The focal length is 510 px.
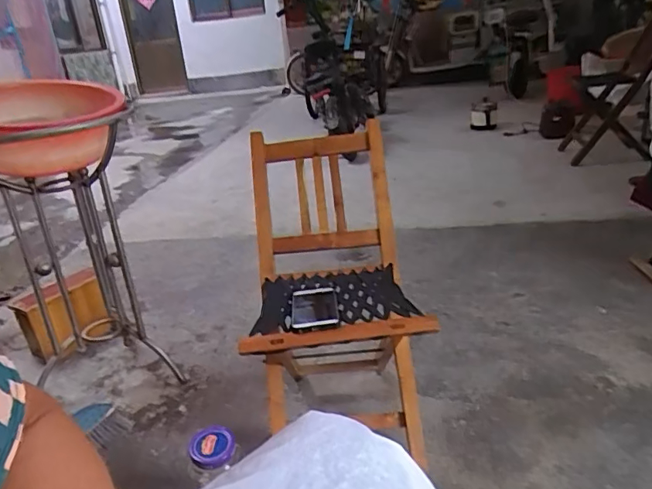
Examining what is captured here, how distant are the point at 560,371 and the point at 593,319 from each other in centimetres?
26.7

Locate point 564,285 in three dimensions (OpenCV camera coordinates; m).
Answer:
(0.691, 0.118, 1.509)

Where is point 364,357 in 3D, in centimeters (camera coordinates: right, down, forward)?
(8.1, 23.9, 107.9)

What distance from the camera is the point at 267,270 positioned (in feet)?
3.309

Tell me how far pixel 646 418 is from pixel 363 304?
617mm

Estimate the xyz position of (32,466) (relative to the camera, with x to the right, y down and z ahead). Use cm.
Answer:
(-15.9, 12.0, 26.9)

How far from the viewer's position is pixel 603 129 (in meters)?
2.514

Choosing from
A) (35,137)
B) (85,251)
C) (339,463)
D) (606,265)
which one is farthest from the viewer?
(85,251)

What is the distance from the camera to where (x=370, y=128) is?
1019 mm

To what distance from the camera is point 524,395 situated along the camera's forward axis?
3.638 feet

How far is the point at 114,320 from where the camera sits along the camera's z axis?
128.0 centimetres

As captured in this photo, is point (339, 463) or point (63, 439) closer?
point (63, 439)

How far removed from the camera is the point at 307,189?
1.020 meters

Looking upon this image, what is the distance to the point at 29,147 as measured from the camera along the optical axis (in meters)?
0.910

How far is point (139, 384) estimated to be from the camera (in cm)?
122.5

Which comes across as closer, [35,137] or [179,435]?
[35,137]

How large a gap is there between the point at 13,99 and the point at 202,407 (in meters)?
0.791

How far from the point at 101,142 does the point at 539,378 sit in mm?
1057

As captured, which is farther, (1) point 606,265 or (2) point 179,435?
(1) point 606,265

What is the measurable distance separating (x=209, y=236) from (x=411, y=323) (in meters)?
1.409

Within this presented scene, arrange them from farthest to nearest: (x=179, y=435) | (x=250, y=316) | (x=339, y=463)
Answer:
(x=250, y=316)
(x=179, y=435)
(x=339, y=463)

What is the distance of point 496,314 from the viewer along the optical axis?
1413 mm

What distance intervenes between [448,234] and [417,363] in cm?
76.8
